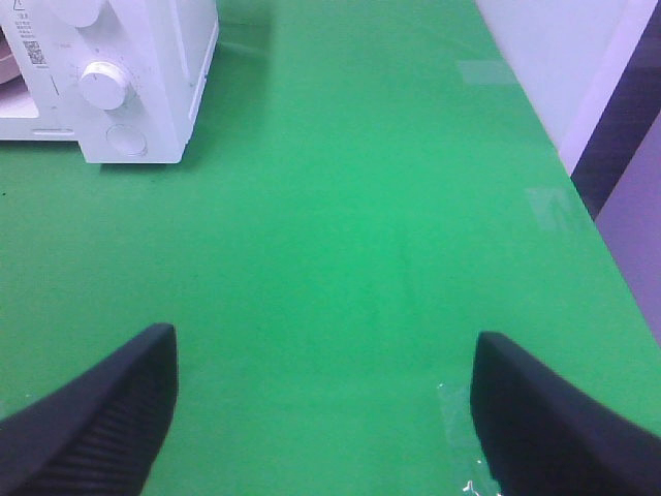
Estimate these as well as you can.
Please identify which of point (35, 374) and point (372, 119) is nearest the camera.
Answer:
point (35, 374)
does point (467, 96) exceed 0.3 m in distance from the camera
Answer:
yes
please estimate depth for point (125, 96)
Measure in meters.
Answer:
0.44 m
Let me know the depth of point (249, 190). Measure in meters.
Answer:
0.51 m
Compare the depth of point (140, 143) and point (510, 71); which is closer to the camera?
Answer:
point (140, 143)
